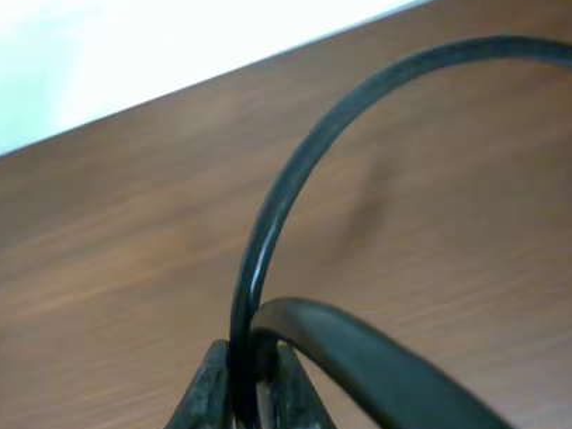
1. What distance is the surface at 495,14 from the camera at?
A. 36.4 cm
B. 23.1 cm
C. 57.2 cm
A
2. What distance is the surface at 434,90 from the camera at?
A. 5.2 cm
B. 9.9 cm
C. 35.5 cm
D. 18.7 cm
C
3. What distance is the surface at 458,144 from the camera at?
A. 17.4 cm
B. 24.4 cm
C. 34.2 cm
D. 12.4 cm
C
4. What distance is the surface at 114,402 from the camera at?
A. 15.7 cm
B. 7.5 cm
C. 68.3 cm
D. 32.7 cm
D
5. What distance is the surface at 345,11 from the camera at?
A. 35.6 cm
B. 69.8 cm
A
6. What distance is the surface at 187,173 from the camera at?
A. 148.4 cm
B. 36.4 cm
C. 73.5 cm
B
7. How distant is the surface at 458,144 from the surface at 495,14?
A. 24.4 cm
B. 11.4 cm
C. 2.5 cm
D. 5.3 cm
B
